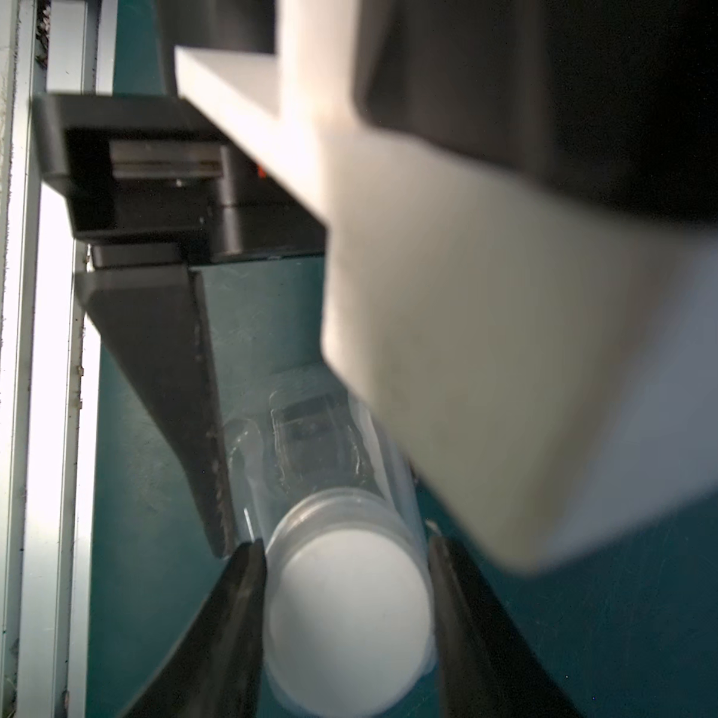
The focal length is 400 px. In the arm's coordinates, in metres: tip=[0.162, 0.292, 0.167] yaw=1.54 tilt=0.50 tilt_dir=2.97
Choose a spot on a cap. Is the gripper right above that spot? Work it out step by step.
Cap: at (350, 621)
Where the gripper would land: (337, 565)
Offset right in the image: about 0.001 m
Offset up in the image: about -0.006 m
Image right, in the arm's axes = (cos(yaw), sin(yaw)) = (cos(1.54), sin(1.54)) = (0.031, 1.000)
Image up, in the arm's axes = (-sin(yaw), cos(yaw)) = (-1.000, 0.031)
Move = offset right * image right + offset up * image up = 0.001 * (0.031, 1.000) + (-0.006) * (-1.000, 0.031) = (0.006, 0.001) m
Target = tip + move = (0.162, 0.292) + (0.006, 0.001) = (0.168, 0.293) m
Length of the move = sqrt(0.006^2 + 0.001^2) = 0.006 m
Lined up (within 0.02 m)? 0.006 < 0.02, so yes
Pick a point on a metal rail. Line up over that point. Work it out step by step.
Metal rail: at (51, 373)
Where the gripper would land: (337, 565)
Offset right in the image: about -0.164 m
Offset up in the image: about 0.032 m
Image right, in the arm's axes = (cos(yaw), sin(yaw)) = (cos(1.54), sin(1.54)) = (0.031, 1.000)
Image up, in the arm's axes = (-sin(yaw), cos(yaw)) = (-1.000, 0.031)
Move = offset right * image right + offset up * image up = -0.164 * (0.031, 1.000) + 0.032 * (-1.000, 0.031) = (-0.037, -0.163) m
Target = tip + move = (0.162, 0.292) + (-0.037, -0.163) = (0.125, 0.129) m
Length of the move = sqrt((-0.037)^2 + (-0.163)^2) = 0.167 m
Lined up already (within 0.02 m)? 0.167 >= 0.02, so no
